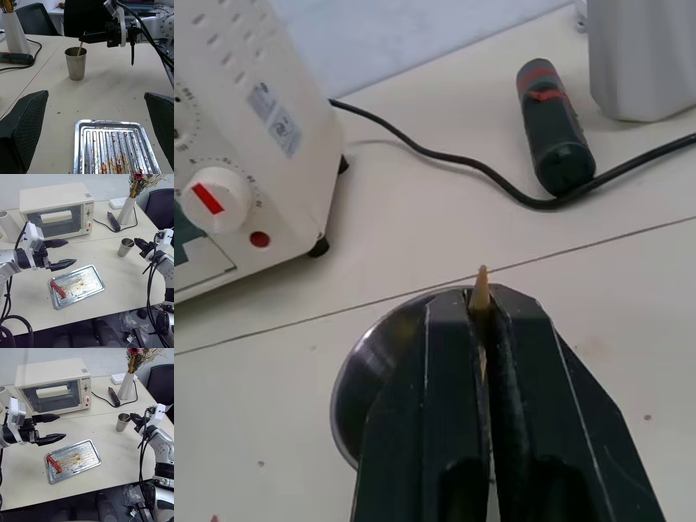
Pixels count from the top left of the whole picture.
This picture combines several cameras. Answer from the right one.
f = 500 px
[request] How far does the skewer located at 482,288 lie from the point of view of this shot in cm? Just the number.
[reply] 9
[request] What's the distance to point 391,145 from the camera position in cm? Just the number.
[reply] 46
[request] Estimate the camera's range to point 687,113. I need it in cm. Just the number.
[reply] 31
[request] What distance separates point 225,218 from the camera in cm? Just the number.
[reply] 30
